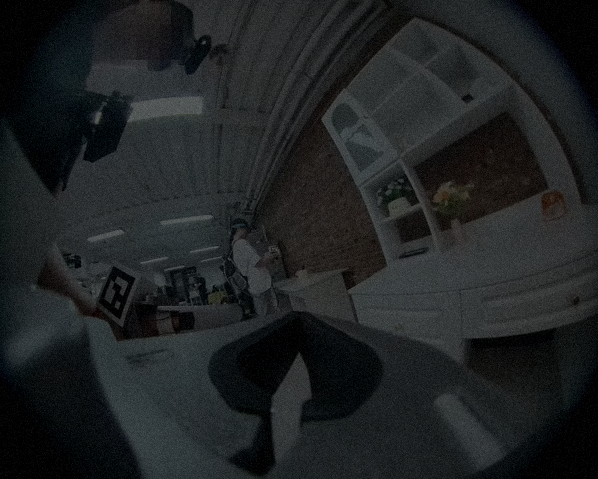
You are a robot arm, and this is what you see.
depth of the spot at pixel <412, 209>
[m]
0.56 metres
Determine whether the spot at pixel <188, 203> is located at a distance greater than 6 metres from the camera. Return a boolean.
false
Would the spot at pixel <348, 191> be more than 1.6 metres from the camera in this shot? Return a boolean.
false
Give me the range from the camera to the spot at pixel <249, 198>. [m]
2.90 metres
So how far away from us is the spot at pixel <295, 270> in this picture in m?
2.35 metres
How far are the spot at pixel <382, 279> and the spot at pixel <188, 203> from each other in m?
3.52 metres
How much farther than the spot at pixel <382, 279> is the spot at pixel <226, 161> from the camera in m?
1.56 metres
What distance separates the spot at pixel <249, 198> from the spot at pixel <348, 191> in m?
2.33 metres
